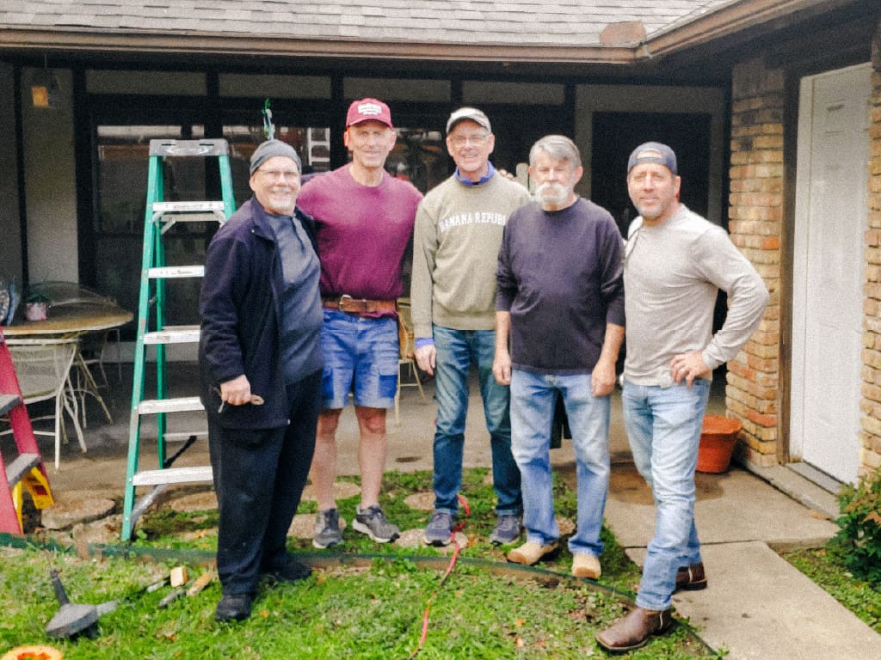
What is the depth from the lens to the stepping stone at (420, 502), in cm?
497.3
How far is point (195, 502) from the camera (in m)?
4.934
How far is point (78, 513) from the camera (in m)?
4.754
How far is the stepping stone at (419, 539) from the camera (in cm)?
434.8
